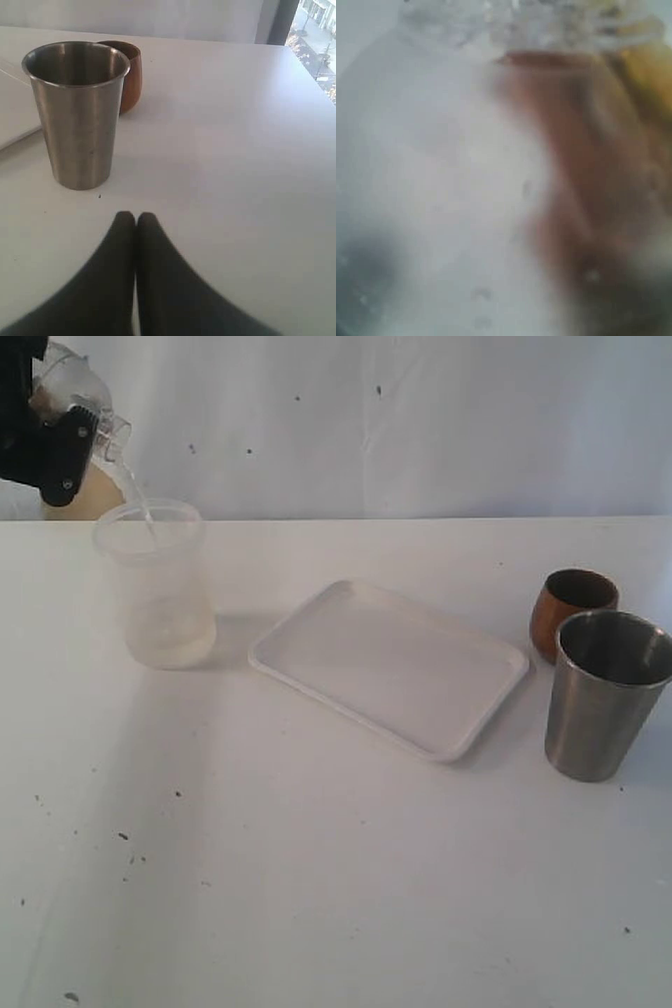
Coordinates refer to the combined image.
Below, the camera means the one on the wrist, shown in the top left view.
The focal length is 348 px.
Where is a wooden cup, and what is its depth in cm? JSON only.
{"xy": [132, 85], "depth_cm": 44.0}
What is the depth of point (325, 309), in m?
0.259
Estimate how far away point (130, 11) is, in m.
0.707
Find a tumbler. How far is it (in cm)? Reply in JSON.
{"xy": [79, 114], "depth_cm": 27.6}
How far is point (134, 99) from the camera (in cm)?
46.2
